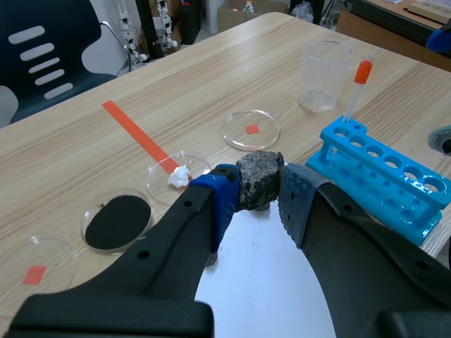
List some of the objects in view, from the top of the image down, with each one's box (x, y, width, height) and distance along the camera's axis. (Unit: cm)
1. dark blue chair: [0, 0, 122, 123]; 89.4 cm
2. clear plastic cup: [298, 39, 56, 72]; 39.6 cm
3. test tube: [342, 54, 32, 78]; 27.7 cm
4. clear petri dish: [222, 110, 58, 41]; 44.5 cm
5. blue test tube rack: [306, 117, 145, 129]; 33.0 cm
6. clear petri dish: [147, 151, 64, 54]; 37.6 cm
7. white cotton ball: [168, 165, 23, 24]; 37.0 cm
8. clear petri dish: [80, 188, 74, 66]; 34.4 cm
9. black powder: [85, 196, 66, 54]; 34.4 cm
10. white paper sheet: [196, 203, 139, 135]; 29.0 cm
11. clear petri dish: [0, 237, 78, 83]; 31.0 cm

